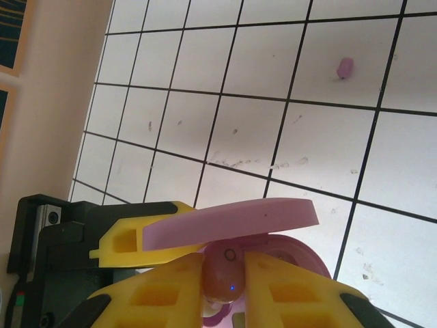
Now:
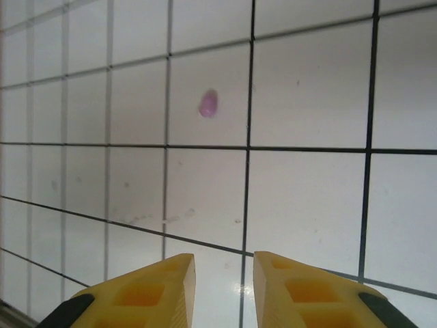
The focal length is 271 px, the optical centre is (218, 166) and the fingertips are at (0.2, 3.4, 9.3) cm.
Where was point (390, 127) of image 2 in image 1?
out of view
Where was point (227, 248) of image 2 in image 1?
[337, 195]
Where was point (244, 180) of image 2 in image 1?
[367, 136]
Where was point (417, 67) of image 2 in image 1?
out of view
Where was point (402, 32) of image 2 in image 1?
out of view
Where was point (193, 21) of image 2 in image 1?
out of view
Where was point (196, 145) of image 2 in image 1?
[322, 102]
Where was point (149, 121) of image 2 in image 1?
[273, 77]
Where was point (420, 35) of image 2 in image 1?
out of view
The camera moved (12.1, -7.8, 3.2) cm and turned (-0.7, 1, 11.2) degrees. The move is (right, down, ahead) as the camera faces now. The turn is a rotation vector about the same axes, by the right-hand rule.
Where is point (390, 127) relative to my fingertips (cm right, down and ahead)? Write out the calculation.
Same point in image 1: out of view, so can't triangulate
Estimated depth ≈ 19.6 cm
Right of the camera ≈ 12.6 cm
Down from the camera ≈ -2.9 cm
From the fingertips = (right, down, depth) − fingertips = (12.6, -2.9, 19.6) − (0.2, 3.4, 9.3) = (12.4, -6.3, 10.3) cm
Between the fingers? no
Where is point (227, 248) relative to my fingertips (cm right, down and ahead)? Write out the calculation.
Same point in image 1: (337, 195)
Lens distortion: small
Corrected for the turn = (337, 195) rotated by (0.7, -1, -11.2) degrees = (334, 168)
Shift in x = 334 − 227 = 107 px
Pixels from centre = 334 − 218 = 116 px
Depth = (focal length × move right − pixels from centre × move ahead) / shift = (271 × 12.1 − 116 × 3.2) / 107 = (3279.1 − 371.2) / 107 = 2907.9 / 107 = 27.2 cm
Right of the camera = (x − centre x) × depth / focal length = (227 − 218) × 27.2 / 271 = 0.9 cm
Down from the camera = (y − centre y) × depth / focal length = (248 − 166) × 27.2 / 271 = 8.2 cm
From the fingertips = (right, down, depth) − fingertips = (0.9, 8.2, 27.2) − (0.2, 3.4, 9.3) = (0.7, 4.8, 17.9) cm
Between the fingers? no
